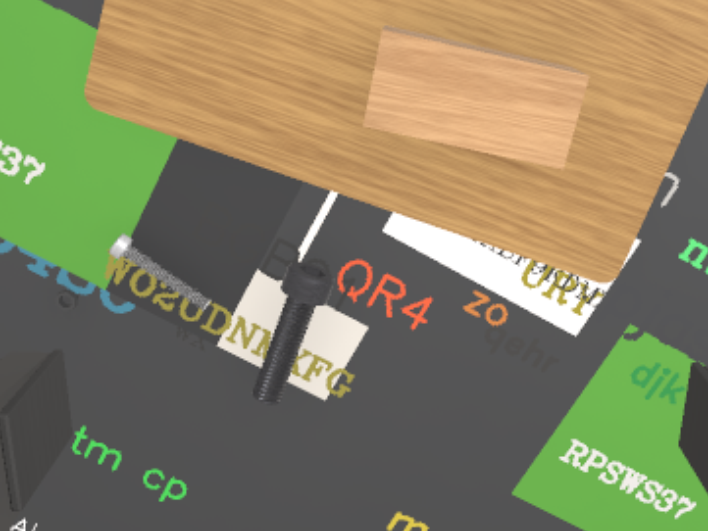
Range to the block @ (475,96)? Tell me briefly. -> About 0.375 m from the camera.
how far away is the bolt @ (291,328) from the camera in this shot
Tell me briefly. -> It's about 0.444 m away.
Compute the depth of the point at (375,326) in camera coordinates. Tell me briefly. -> It's about 0.461 m away.
